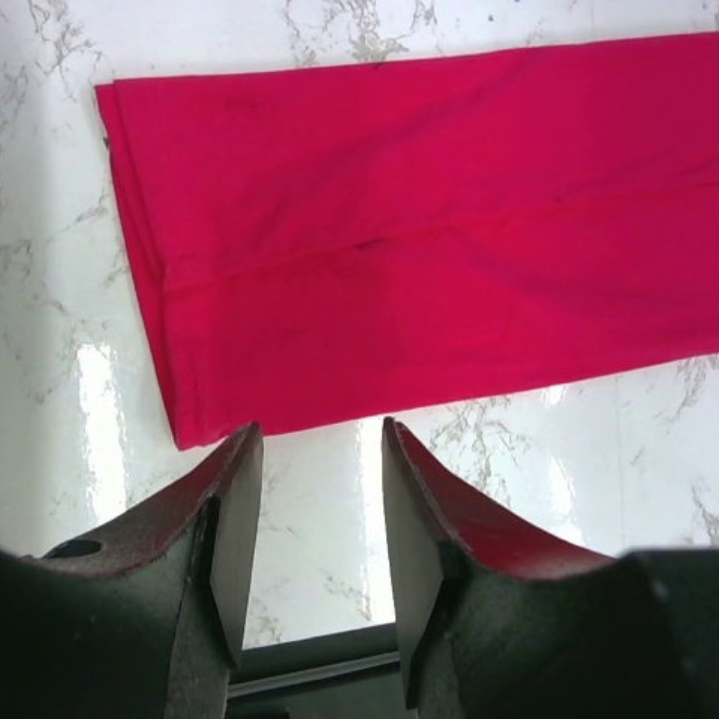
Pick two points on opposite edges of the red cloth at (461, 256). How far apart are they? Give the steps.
True size ~ 20.0 cm
Edge pixels: (446, 59), (473, 396)
Size in the image = sqrt((473 - 446)**2 + (396 - 59)**2) = 338 px
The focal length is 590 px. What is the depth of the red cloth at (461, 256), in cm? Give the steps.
Distance = focal length * true size / size in the image = 590 * 20.0 / 338 = 34.9 cm
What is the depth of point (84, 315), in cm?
30.5
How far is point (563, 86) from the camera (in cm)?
35.8
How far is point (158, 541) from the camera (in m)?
0.075
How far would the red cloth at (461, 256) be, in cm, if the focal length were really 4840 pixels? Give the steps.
Distance = focal length * true size / size in the image = 4840 * 20.0 / 338 = 286.4 cm
